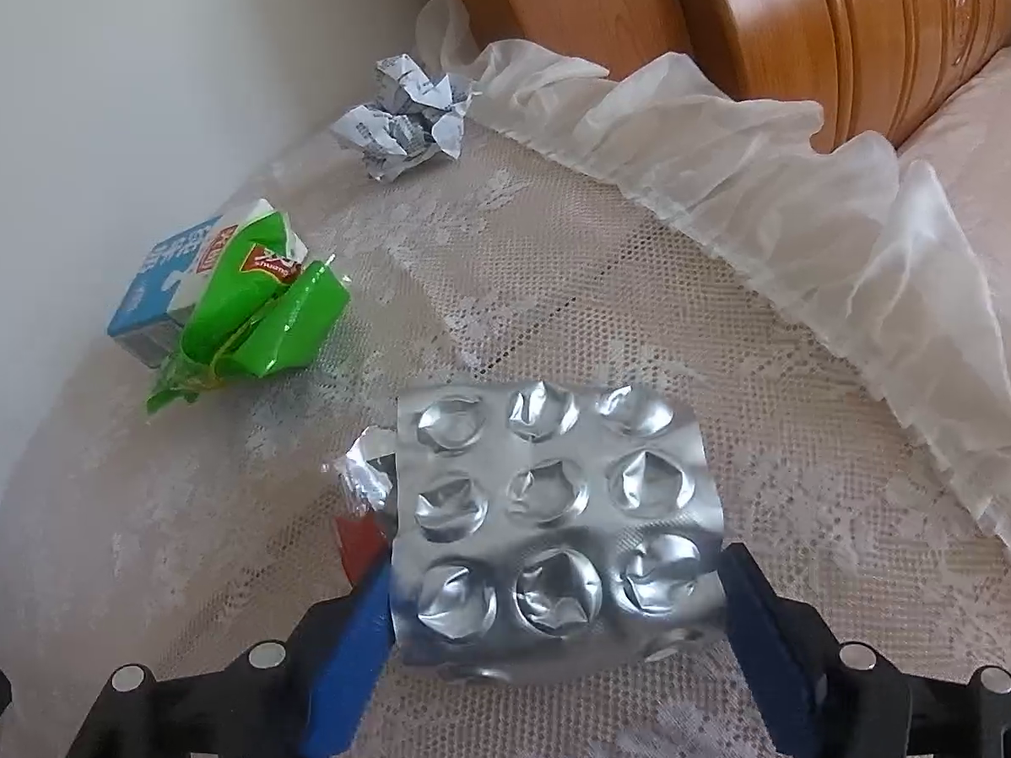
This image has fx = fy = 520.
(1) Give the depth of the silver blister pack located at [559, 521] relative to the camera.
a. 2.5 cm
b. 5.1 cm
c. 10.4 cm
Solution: c
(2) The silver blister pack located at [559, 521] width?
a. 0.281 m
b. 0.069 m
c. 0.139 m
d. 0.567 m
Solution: b
